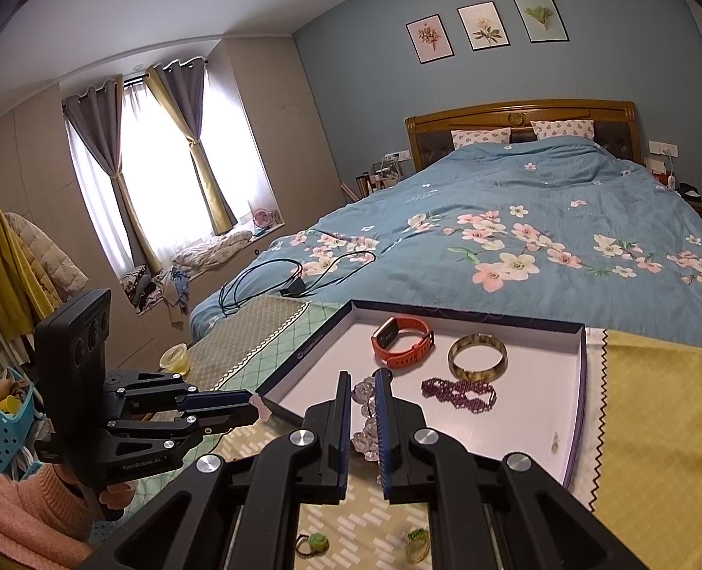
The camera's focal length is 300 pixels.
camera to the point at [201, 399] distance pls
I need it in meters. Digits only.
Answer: 0.20
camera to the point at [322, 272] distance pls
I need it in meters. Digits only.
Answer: 0.90
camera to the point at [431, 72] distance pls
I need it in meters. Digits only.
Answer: 1.87
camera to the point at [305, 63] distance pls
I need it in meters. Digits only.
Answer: 2.46
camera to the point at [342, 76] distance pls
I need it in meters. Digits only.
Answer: 2.34
